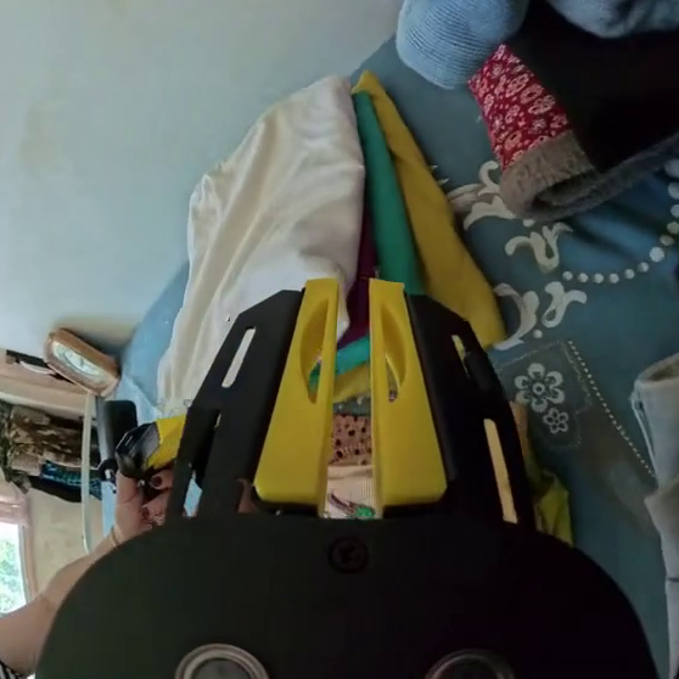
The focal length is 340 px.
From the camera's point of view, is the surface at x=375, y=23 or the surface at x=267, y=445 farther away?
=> The surface at x=375, y=23.
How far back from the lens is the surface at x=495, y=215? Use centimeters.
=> Approx. 21.5 cm.
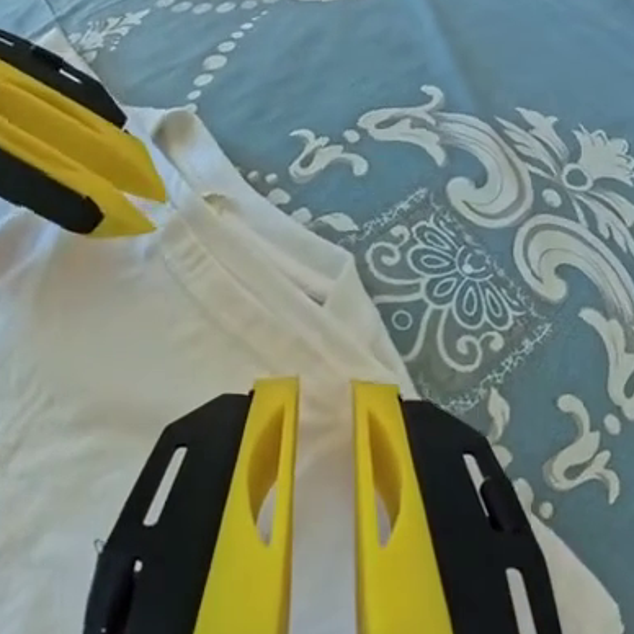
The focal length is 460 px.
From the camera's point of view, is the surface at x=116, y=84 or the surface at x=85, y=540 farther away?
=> The surface at x=116, y=84.
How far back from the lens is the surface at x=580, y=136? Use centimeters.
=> Approx. 33.1 cm.
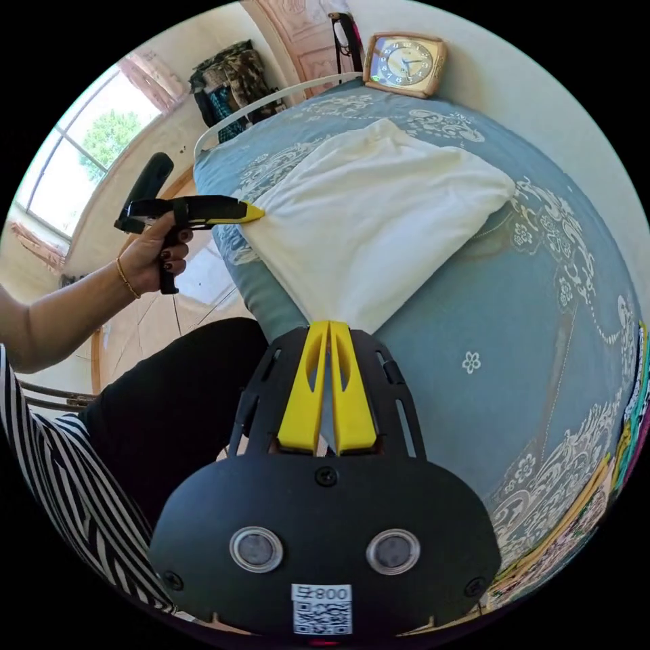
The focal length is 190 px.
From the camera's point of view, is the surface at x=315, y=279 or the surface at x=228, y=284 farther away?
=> The surface at x=228, y=284.
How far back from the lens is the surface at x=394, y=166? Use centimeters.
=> Approx. 23.9 cm.
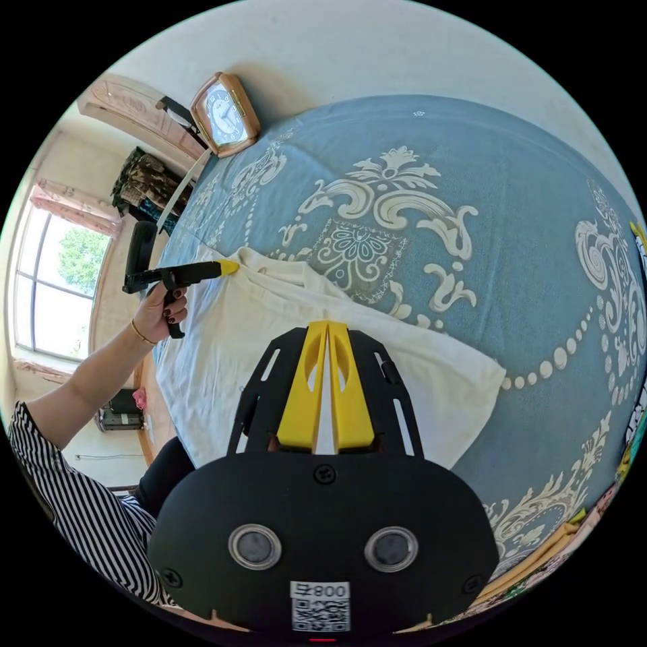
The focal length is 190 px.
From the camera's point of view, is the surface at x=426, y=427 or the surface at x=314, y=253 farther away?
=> The surface at x=314, y=253.
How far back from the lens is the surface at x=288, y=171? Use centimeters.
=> Approx. 35.0 cm.
